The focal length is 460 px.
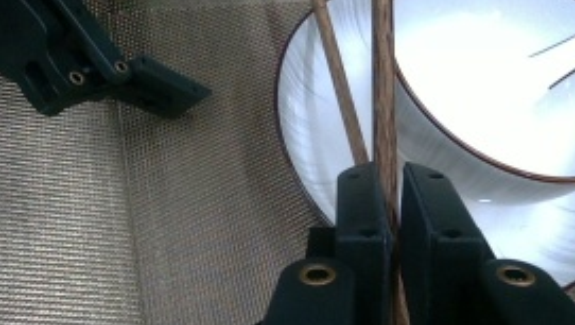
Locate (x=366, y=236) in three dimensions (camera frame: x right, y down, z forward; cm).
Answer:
(1.4, 1.3, 7.9)

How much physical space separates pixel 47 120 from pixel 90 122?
1.8 centimetres

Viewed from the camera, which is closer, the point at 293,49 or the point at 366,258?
the point at 366,258

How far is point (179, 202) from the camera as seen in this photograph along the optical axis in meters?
0.21

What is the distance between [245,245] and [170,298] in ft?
0.12

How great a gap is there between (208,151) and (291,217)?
0.05 m

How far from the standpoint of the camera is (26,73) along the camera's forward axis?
0.551ft

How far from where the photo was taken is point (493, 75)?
0.671 feet

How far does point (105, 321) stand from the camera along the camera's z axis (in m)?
0.19

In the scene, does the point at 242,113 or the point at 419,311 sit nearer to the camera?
the point at 419,311

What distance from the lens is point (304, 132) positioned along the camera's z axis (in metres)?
0.22

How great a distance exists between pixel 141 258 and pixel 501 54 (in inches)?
7.25

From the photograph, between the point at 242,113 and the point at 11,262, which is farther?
the point at 242,113

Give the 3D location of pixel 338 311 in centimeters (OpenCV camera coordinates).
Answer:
(0.7, 2.1, 6.4)

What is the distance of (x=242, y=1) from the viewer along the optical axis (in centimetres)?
27.4

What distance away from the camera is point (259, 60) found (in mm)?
255

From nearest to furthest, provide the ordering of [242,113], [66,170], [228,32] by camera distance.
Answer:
[66,170] < [242,113] < [228,32]

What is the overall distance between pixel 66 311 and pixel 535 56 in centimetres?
22.6

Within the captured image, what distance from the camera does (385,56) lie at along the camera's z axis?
125 millimetres

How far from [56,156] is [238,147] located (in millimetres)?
79

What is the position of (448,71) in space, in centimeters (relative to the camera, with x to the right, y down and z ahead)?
(7.3, -4.1, 20.3)

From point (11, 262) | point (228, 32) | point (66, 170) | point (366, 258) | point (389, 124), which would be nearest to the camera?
point (366, 258)

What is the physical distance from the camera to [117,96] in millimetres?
196
